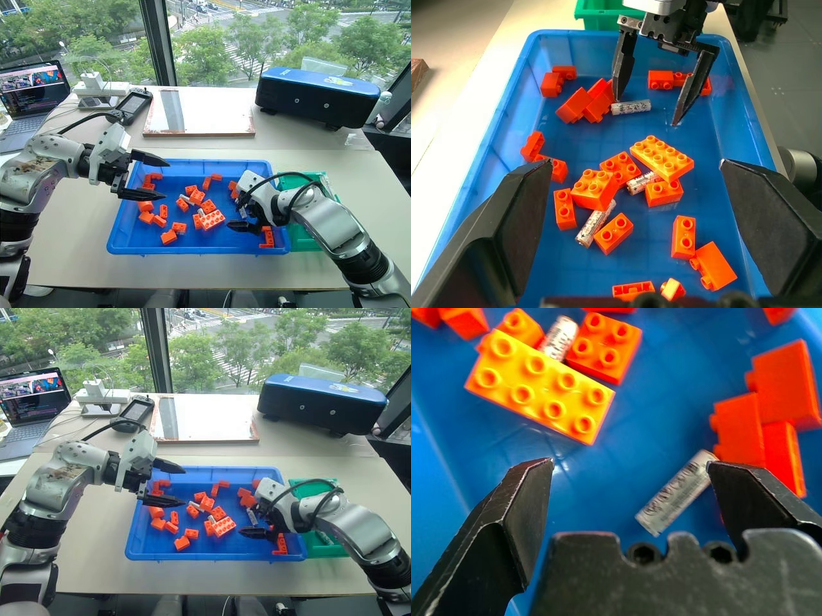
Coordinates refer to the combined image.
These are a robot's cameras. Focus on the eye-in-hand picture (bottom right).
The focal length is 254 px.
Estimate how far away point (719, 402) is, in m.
0.133
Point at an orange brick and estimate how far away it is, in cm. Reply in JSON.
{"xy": [767, 434], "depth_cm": 10.8}
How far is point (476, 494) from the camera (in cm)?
12.9
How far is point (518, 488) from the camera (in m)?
0.069
